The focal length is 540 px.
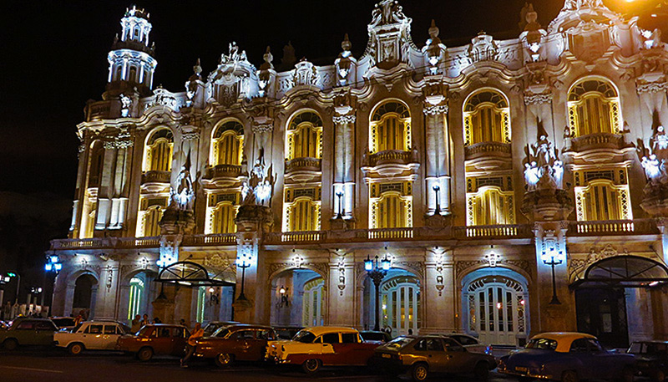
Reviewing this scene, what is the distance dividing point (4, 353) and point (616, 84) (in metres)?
31.7

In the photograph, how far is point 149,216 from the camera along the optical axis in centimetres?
3675

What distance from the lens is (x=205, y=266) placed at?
109ft

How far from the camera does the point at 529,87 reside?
29.5 meters

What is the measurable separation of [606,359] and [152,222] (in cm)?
2911

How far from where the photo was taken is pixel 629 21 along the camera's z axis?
29.3 m

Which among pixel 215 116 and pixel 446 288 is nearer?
pixel 446 288

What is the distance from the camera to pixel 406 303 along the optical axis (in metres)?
31.1

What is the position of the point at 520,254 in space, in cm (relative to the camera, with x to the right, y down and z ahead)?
(950, 323, 2739)

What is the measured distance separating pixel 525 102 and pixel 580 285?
34.0 ft

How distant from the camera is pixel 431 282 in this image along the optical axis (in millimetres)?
28453

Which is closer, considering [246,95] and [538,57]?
[538,57]

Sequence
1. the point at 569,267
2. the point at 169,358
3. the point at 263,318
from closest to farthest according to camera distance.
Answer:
the point at 169,358 < the point at 569,267 < the point at 263,318

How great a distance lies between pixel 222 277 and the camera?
34094 millimetres

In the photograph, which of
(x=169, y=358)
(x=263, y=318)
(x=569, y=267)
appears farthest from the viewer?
(x=263, y=318)

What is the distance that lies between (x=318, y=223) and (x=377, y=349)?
50.7ft

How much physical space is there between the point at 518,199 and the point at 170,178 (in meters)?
22.1

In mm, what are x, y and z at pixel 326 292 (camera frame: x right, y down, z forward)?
(-446, 5727, 30266)

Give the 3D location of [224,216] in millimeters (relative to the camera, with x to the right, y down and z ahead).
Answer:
(-7088, 1617, 34750)

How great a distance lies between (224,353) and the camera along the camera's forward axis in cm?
1878

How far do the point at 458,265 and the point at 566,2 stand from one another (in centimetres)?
1610

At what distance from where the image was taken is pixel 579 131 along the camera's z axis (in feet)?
94.7

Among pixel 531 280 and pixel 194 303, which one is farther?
pixel 194 303
